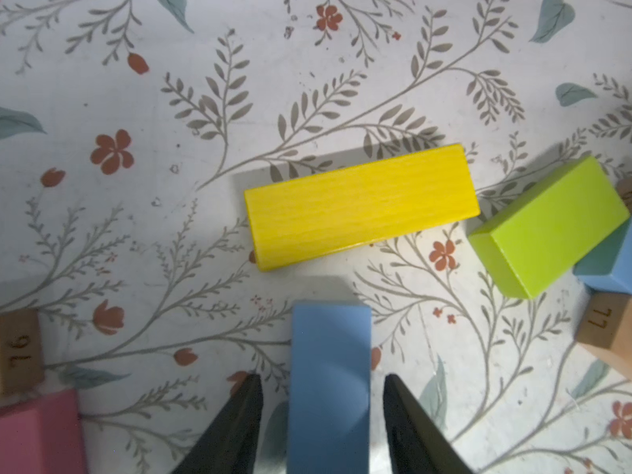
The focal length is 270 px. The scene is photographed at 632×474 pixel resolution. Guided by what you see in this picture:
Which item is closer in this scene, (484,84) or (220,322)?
(220,322)

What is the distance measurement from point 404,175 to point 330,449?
0.314 feet

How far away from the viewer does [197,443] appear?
0.064 m

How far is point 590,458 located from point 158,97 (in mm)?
234

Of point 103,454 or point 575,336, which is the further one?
point 575,336

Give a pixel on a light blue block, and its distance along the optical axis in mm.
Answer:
(330, 390), 93 mm

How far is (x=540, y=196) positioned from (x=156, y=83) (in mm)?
166

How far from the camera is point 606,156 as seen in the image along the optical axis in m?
0.130

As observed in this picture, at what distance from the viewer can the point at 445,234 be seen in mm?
117

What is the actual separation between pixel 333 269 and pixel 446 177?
57mm

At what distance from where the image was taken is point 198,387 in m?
0.102

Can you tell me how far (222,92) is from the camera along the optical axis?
115mm

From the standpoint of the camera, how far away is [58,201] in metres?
0.104

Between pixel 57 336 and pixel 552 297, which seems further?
pixel 552 297

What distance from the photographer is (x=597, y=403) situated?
11.6cm

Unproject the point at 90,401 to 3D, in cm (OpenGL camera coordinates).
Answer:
(-8.2, -5.6, -9.8)

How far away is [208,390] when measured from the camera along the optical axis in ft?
0.336

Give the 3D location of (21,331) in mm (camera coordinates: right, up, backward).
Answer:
(-100, -30, -92)
